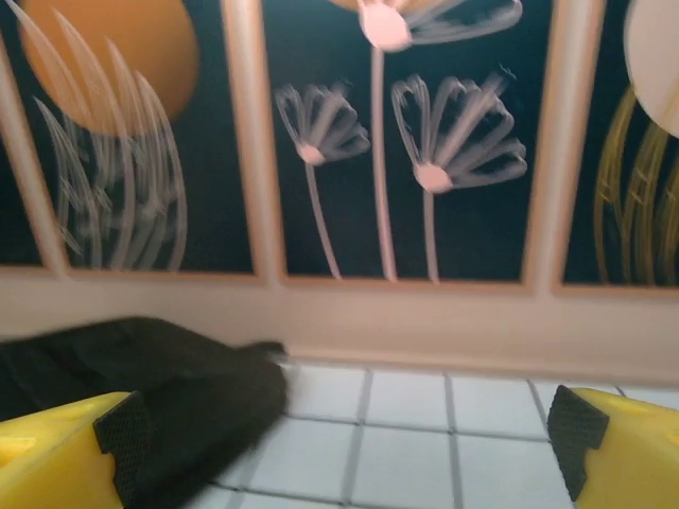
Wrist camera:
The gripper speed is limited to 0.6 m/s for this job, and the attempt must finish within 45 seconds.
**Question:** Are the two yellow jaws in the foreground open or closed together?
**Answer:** The jaws are open, with a wide gap between them.

**Question:** Which one's further back, the point at <198, 251> or the point at <207, 387>?
**Answer:** the point at <198, 251>

**Question:** Estimate how far from the lens the point at <317, 410> is. Measure in cm.
**Answer:** 48.8 centimetres

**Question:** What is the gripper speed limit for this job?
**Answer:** 0.6 m/s

**Question:** Which is the more faraway one, the point at <34, 379> or the point at <611, 352>?
**Answer:** the point at <611, 352>

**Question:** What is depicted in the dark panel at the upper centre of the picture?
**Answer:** Stylised flowers with pale looped petals and pink centres are depicted there.

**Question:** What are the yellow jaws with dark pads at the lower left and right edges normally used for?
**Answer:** They are normally used for grasping and holding objects.

**Question:** Am I right that the point at <267, 294> is closer to the camera than the point at <305, 408>, or not?
**Answer:** no

